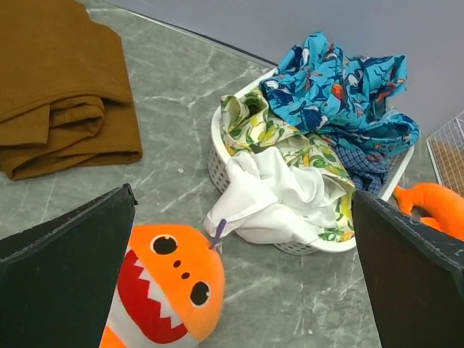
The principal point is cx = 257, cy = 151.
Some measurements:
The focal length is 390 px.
1. Can you work out the 3D position of the orange shark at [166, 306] relative to the camera? Please use x forward, y right, z up and give the numbers in centimeters.
(32.0, -7.5, -12.7)
